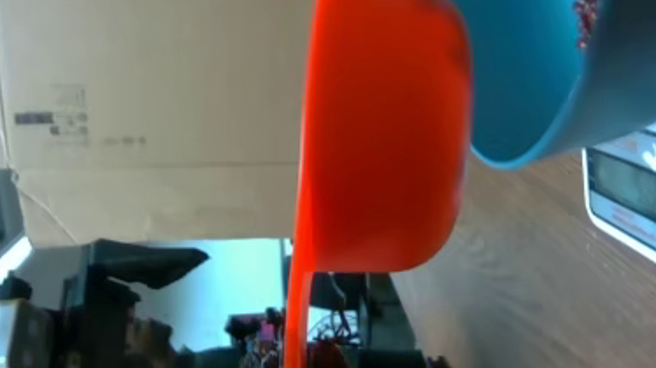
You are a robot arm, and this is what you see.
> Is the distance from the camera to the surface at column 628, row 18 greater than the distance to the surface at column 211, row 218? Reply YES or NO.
NO
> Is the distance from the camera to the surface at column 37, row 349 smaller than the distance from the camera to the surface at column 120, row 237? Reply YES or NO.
YES
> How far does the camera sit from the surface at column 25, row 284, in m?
Approximately 0.347m.
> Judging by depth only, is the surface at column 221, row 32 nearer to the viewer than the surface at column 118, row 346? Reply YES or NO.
NO
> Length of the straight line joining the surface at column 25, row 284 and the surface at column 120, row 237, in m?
Approximately 0.745m.
